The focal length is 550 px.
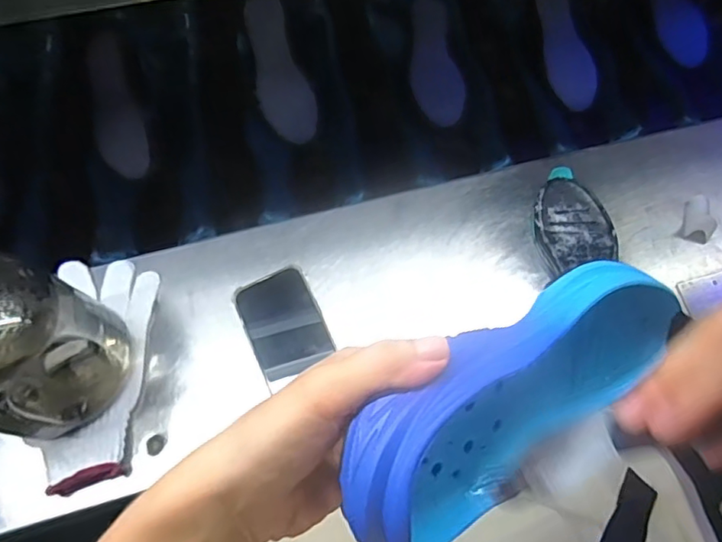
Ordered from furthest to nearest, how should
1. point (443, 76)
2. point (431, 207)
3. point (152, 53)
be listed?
point (152, 53) → point (443, 76) → point (431, 207)

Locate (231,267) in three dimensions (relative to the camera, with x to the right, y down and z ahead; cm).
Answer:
(-13.2, -0.7, 61.7)

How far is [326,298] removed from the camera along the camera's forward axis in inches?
23.47

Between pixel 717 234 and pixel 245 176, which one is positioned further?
pixel 245 176

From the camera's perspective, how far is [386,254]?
603 millimetres

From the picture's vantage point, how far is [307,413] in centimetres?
21.8

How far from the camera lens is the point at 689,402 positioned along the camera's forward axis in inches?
6.83

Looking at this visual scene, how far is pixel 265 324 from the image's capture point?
0.576 metres

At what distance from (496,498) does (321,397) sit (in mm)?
82

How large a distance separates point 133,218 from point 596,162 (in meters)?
0.559

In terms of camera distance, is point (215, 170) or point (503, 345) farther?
point (215, 170)

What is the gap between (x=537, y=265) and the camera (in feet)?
1.829

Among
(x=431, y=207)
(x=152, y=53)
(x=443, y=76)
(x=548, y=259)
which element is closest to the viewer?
(x=548, y=259)

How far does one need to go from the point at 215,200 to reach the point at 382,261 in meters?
0.254

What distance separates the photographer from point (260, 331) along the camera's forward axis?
1.887 ft

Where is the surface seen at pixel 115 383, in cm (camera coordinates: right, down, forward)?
(-22.3, 10.1, 57.6)

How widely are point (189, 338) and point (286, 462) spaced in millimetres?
403

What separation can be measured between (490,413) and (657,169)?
1.623 ft

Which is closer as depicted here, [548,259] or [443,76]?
[548,259]

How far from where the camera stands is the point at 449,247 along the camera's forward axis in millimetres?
600

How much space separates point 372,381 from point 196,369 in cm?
41.2

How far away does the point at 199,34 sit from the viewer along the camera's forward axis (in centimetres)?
80.4

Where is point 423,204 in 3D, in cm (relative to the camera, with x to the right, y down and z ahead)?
(7.3, -7.7, 61.9)
